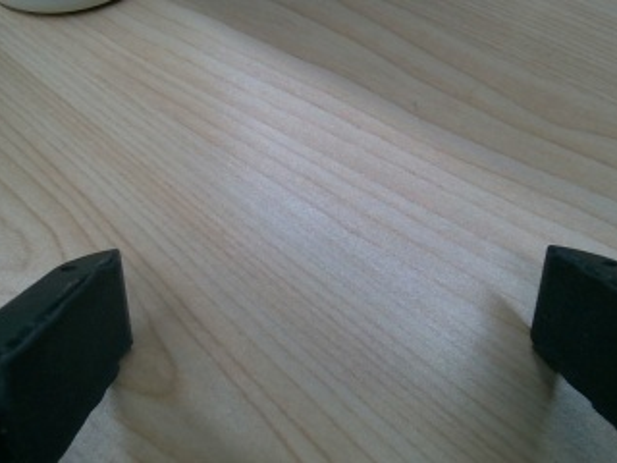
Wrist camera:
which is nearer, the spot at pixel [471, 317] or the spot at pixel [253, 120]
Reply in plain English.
The spot at pixel [471, 317] is closer to the camera.
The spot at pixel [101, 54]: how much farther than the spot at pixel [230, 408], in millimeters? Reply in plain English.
Just about 46 millimeters.
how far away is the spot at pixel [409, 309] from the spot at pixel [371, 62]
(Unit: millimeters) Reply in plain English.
Straight line: 83 millimeters.
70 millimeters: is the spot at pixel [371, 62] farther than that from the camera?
Yes
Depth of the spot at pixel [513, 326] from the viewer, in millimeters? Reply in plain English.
Close to 100 millimeters.
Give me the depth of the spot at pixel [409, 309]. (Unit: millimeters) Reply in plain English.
Looks like 101 millimeters.
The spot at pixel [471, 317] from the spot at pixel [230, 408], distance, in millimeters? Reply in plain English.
I get 59 millimeters.
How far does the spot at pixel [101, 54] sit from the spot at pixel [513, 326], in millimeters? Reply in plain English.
I'd say 146 millimeters.
